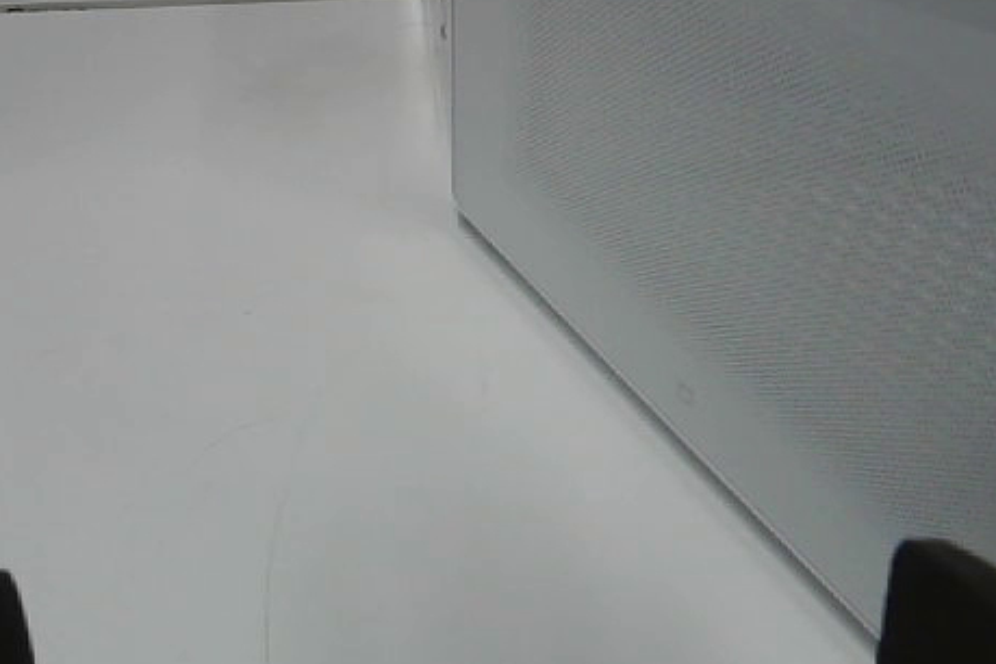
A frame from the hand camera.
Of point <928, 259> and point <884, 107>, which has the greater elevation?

Point <884, 107> is higher.

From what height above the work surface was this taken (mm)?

It's 358 millimeters up.

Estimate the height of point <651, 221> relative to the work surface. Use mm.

It's 96 millimeters up.

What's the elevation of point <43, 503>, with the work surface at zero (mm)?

It's 0 millimeters up.

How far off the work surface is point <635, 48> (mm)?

It's 156 millimeters up.

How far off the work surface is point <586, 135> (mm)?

Its height is 109 millimeters.

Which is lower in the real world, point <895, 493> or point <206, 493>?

Point <206, 493> is lower.

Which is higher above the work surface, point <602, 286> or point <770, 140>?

Point <770, 140> is higher.

